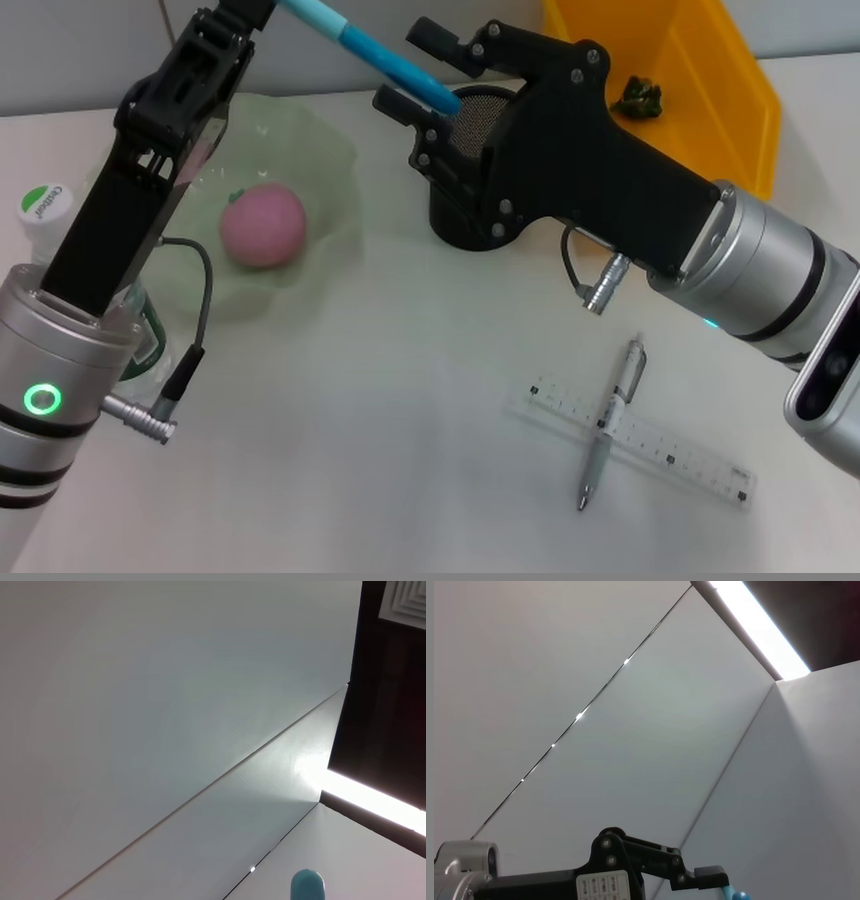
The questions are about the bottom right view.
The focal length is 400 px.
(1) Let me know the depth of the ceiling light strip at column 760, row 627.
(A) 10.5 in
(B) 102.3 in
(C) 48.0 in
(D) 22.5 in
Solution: B
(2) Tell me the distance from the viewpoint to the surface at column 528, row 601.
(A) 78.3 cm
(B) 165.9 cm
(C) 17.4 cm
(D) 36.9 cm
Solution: A
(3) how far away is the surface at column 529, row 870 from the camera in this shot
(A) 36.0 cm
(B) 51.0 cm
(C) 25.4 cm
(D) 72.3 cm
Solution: D
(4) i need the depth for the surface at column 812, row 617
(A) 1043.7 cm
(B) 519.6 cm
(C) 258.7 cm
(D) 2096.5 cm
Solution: C
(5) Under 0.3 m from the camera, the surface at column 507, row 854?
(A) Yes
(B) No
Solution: B
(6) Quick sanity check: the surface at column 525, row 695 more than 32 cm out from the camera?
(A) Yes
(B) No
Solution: A
